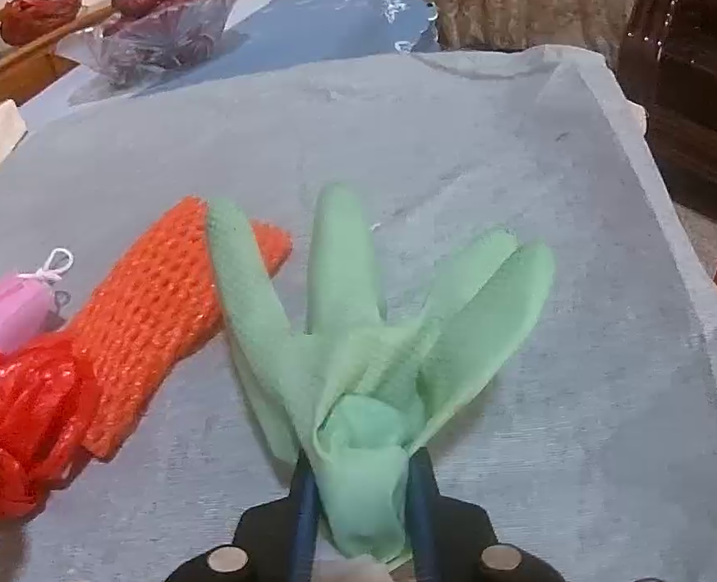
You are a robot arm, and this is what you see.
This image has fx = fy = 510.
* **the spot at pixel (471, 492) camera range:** 13.8 cm
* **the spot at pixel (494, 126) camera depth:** 29.0 cm
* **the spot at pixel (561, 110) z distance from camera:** 27.0 cm
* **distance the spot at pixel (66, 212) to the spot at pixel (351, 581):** 32.2 cm
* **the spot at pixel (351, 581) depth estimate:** 11.6 cm
